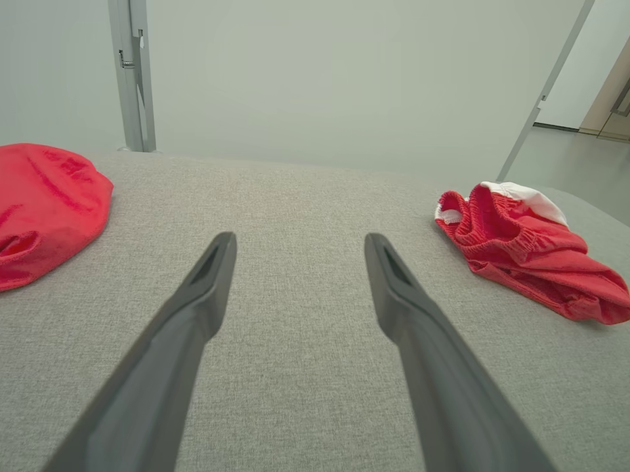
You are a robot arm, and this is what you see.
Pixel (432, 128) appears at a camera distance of 79.8 centimeters.
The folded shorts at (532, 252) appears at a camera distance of 29.2 centimeters.
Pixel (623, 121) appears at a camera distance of 286.7 centimeters.
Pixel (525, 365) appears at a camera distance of 25.8 centimeters.
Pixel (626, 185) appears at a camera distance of 213.5 centimeters.
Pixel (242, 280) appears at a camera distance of 25.7 centimeters.
